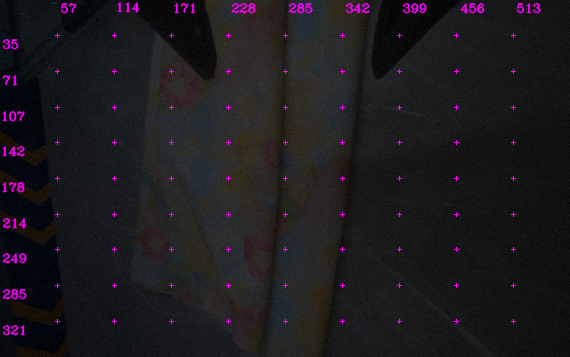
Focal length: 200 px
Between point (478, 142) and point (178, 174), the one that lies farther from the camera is point (178, 174).
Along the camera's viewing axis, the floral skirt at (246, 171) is 20.0 cm out.
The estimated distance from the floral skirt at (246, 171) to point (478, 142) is 19.2 cm.
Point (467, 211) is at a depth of 15.0 cm.
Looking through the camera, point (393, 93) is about 16.8 cm away.
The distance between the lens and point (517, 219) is 13.9 cm.
